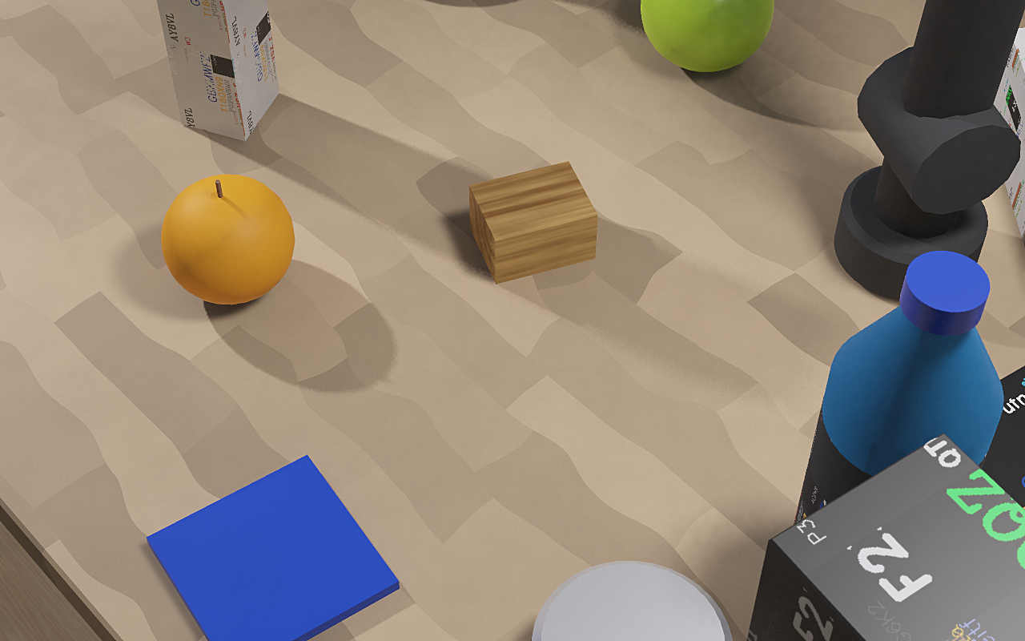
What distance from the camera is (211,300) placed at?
0.832m

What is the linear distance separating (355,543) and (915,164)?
0.319m

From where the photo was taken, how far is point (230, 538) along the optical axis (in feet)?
2.473

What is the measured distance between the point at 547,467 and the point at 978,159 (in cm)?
25.4

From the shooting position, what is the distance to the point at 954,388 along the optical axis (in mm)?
610

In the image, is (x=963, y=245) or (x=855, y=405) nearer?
(x=855, y=405)

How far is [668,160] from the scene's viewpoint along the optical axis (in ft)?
3.041

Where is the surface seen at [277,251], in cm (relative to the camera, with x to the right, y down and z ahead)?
(-11.8, -3.5, 82.6)

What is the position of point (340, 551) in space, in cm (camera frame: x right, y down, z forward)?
(-7.8, 10.5, 74.9)

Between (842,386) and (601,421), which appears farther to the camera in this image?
(601,421)

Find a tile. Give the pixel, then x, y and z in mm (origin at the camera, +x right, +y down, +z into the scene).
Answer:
(273, 560), at (-108, 109, 746)

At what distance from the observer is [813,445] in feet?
2.218

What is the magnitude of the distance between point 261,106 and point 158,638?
0.341 meters

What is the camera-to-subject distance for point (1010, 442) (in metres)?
0.765

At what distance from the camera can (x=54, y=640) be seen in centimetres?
170.8

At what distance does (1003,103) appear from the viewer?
914mm

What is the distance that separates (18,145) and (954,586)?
634mm

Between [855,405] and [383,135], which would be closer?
[855,405]
